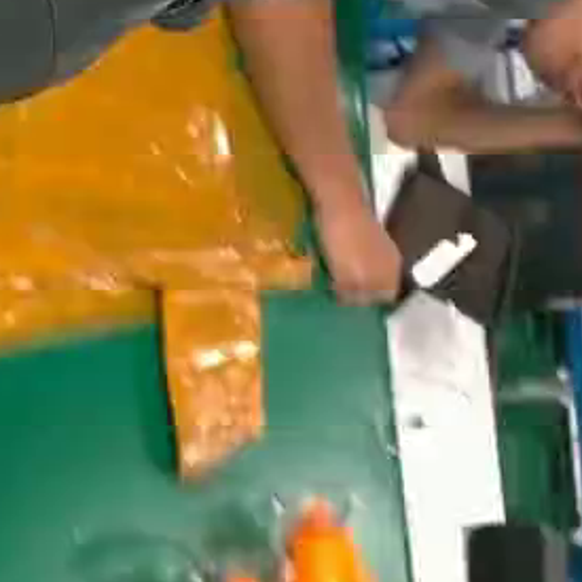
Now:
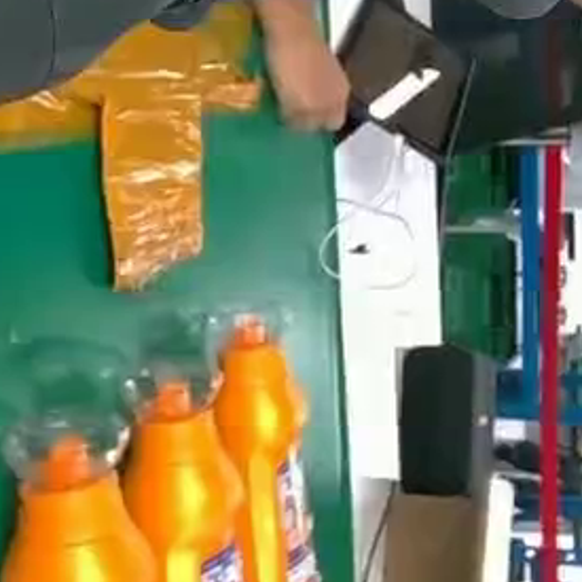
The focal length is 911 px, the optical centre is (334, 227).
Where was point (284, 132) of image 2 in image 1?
[338, 306]
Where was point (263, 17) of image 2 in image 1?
[313, 194]
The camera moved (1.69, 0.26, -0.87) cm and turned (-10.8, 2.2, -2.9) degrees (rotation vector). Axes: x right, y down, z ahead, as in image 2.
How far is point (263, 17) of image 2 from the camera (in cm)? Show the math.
Same point in image 1: (313, 194)
Lens distortion: small
Without the rotation = (313, 194) rotated by (10.8, -2.2, 2.9) degrees = (283, 17)
Disparity in x = 283 - 263 = 20 px
Pixels from centre = 283 - 334 = -51 px
Depth = (focal length * move right - pixels from centre * move ahead) / disparity = (911 * 1.69 - (-51) * (-0.87)) / 20 = (1539.59 - 44.37) / 20 = 1495.22 / 20 = 74.8 cm
